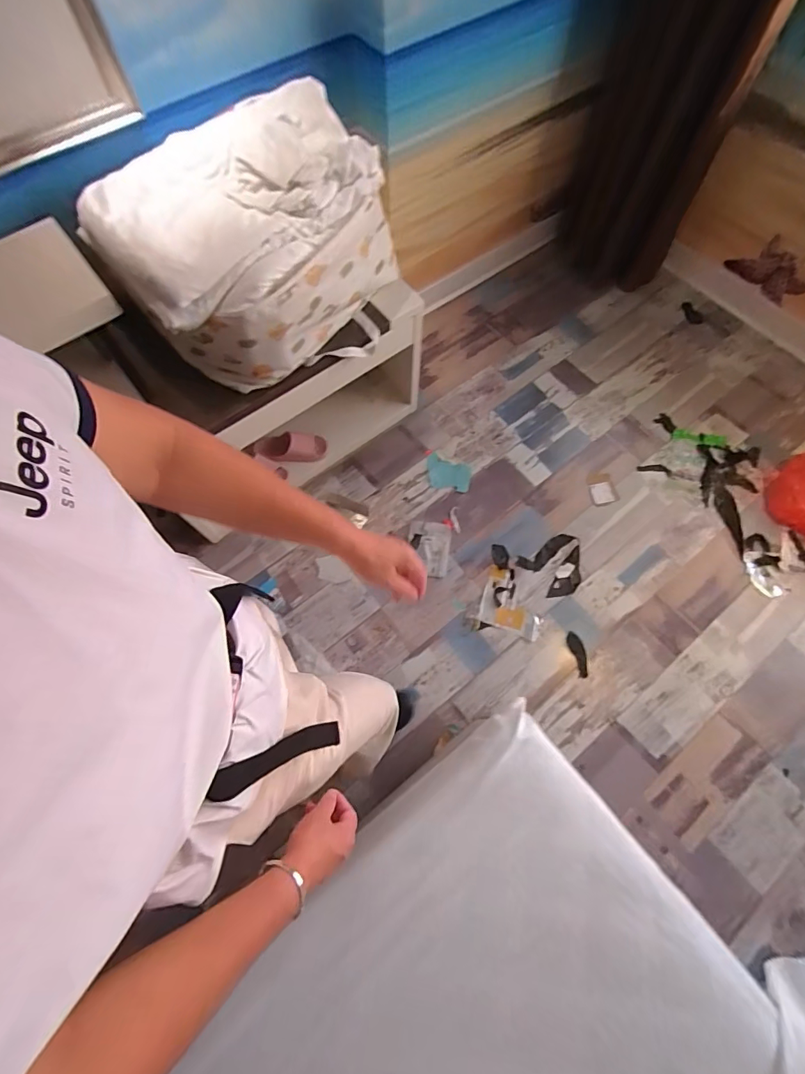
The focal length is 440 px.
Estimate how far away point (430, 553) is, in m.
1.487
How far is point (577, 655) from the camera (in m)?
1.365
